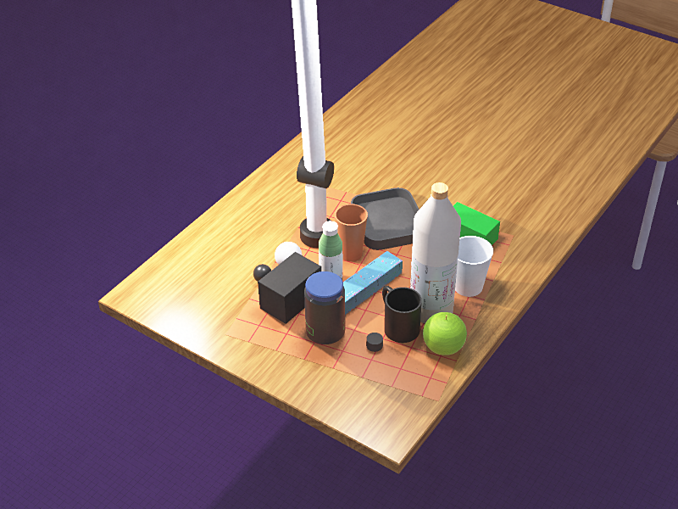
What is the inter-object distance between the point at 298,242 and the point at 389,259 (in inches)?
8.49

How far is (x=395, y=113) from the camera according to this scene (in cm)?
268.3

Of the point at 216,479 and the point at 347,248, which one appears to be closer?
the point at 347,248

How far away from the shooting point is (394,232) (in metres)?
2.348

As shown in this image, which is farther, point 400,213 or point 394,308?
point 400,213

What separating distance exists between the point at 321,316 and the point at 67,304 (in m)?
1.555

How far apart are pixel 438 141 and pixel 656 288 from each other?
1.177 metres

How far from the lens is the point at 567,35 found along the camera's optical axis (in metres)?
2.948

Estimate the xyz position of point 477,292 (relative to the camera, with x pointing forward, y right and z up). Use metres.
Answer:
(2.201, 0.281, -0.076)

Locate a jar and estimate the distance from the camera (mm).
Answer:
(325,308), 2036 mm

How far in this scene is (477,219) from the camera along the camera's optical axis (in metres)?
2.304

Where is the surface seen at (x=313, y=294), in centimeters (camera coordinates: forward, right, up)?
(202.7, -4.8, -7.5)

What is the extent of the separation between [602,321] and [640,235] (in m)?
0.308

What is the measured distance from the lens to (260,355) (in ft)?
6.867

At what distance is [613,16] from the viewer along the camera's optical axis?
136.20 inches

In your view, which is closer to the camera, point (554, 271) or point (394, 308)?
point (394, 308)

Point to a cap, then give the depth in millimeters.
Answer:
(375, 342), 2086 millimeters

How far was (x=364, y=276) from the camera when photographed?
220.0 cm

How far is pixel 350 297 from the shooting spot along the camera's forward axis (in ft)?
7.071
